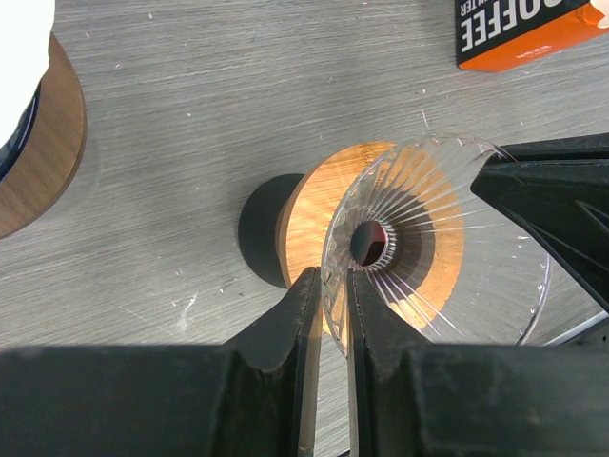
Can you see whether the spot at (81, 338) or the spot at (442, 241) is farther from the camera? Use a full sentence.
Looking at the spot at (81, 338) and the spot at (442, 241), the one further back is the spot at (81, 338).
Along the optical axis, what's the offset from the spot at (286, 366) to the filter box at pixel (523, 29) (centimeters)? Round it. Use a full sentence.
From the camera, the filter box at pixel (523, 29) is more distant than the spot at (286, 366) by 25 cm.
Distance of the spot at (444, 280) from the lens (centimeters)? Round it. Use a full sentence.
The distance between the lens and the spot at (444, 280) is 20 cm.
